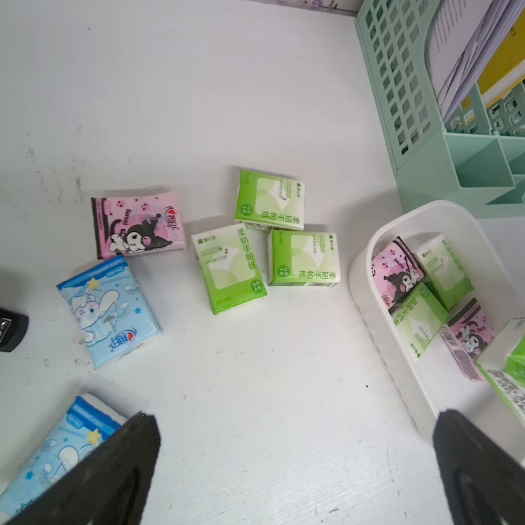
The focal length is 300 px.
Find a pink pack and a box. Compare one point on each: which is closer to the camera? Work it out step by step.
Pink pack: at (138, 225), depth ≈ 26.7 cm
Box: at (302, 252), depth ≈ 30.4 cm
Depths: 26.7 < 30.4
Closer to the camera: pink pack
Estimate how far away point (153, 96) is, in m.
0.336
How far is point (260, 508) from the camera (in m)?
0.261
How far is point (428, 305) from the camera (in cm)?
32.9
